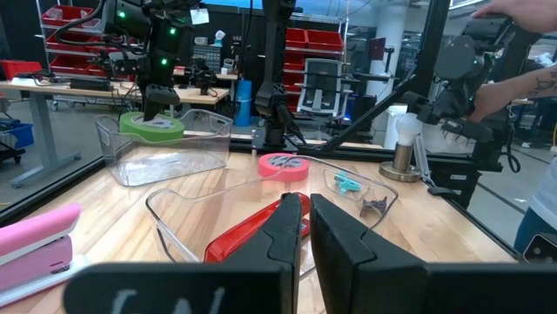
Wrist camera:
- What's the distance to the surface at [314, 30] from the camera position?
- Approximately 3.653 m.
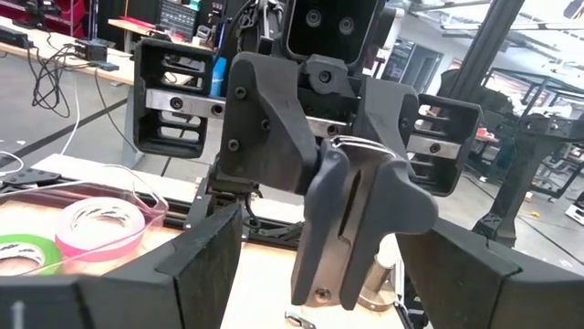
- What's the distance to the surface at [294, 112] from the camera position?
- Approximately 0.109 m.
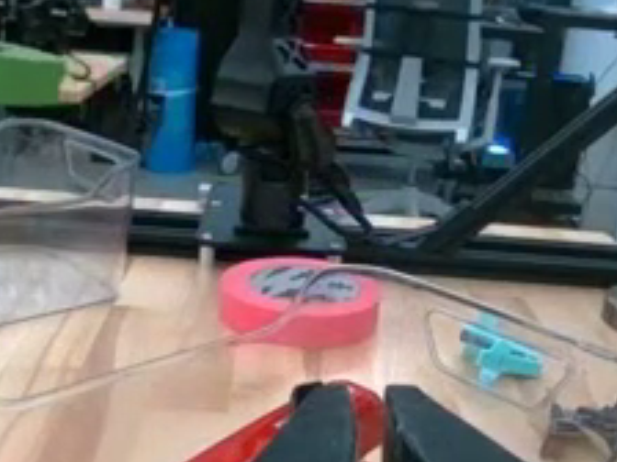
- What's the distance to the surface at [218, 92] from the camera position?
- Approximately 0.722 m.
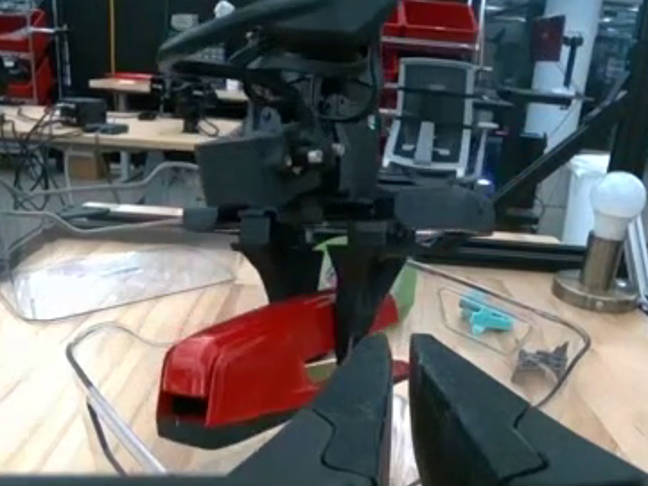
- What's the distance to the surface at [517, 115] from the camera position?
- Approximately 3.532 m.
